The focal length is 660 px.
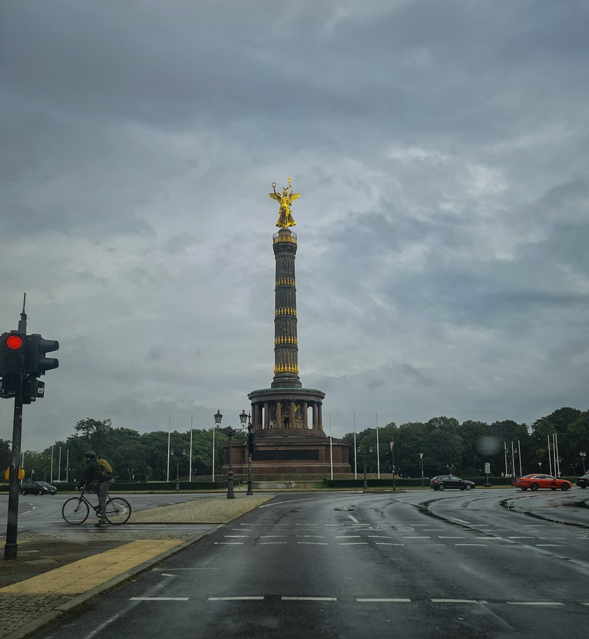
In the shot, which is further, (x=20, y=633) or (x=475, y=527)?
(x=475, y=527)

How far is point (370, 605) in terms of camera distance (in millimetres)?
8719

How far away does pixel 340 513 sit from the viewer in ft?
88.1

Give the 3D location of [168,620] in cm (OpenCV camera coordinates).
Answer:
(-154, 366, 801)

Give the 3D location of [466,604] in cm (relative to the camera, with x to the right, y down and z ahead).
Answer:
(230, 382, 882)

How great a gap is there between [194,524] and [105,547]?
24.0 ft

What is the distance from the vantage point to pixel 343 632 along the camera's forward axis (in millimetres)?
7363

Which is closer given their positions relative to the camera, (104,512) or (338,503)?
(104,512)

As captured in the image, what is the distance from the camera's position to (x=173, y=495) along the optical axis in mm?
52781

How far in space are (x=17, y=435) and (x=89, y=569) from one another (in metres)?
3.22

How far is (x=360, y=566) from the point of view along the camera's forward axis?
12.1m

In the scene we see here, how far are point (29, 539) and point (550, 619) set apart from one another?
13.3 meters

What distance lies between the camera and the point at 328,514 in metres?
26.3

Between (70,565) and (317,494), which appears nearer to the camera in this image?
(70,565)

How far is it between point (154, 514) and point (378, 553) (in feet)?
46.5

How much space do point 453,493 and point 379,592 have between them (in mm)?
43719

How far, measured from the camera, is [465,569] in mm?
11852

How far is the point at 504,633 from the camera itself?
7293 mm

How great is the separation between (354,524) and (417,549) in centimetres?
708

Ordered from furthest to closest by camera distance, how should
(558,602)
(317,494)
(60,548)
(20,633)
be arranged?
(317,494)
(60,548)
(558,602)
(20,633)

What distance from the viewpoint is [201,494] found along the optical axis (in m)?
53.4

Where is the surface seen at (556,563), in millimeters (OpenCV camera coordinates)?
(5026, 4676, 12609)

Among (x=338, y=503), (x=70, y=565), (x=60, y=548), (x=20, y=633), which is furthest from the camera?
(x=338, y=503)
